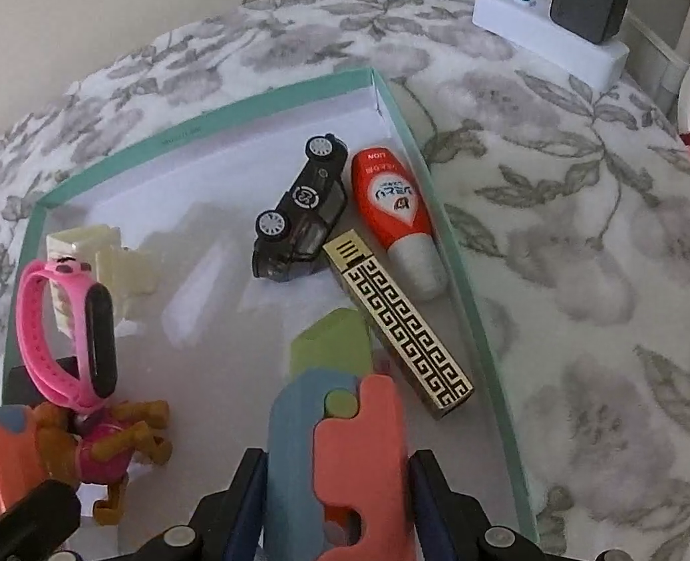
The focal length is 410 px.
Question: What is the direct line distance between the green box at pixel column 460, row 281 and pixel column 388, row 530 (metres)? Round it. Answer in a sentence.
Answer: The segment joining the green box at pixel column 460, row 281 and pixel column 388, row 530 has a length of 0.09 m.

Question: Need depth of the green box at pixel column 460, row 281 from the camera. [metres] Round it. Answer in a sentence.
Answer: The distance between the lens and the green box at pixel column 460, row 281 is 0.15 m.

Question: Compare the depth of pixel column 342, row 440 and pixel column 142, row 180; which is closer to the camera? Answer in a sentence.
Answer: Between pixel column 342, row 440 and pixel column 142, row 180, the one more in the foreground is pixel column 342, row 440.

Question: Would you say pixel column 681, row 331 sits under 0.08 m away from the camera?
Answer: Nope.

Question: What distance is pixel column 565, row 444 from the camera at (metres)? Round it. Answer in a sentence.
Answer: Seen from the camera, pixel column 565, row 444 lies at a depth of 0.13 m.

